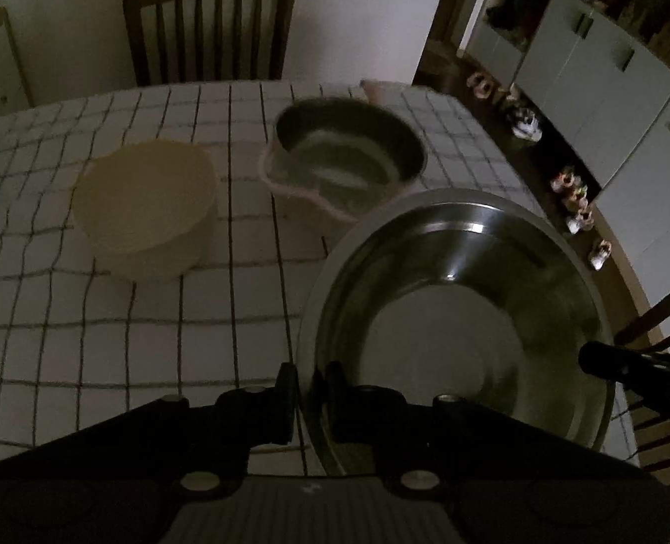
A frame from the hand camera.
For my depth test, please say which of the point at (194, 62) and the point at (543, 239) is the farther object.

point at (194, 62)

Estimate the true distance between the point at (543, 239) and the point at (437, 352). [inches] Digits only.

3.6

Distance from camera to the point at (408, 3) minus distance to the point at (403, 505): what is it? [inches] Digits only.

33.2

